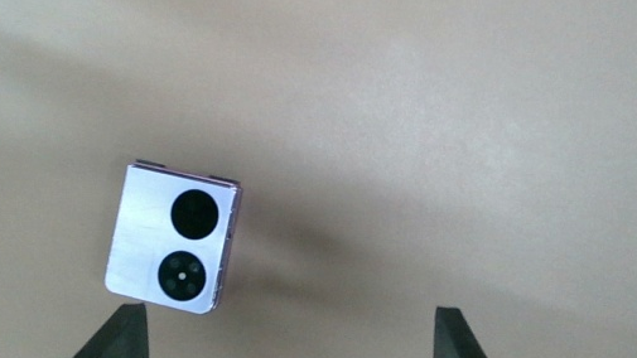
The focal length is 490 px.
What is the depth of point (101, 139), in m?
0.335
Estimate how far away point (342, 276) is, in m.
0.319
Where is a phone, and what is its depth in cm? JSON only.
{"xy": [173, 238], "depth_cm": 31.3}
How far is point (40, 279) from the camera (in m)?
0.335
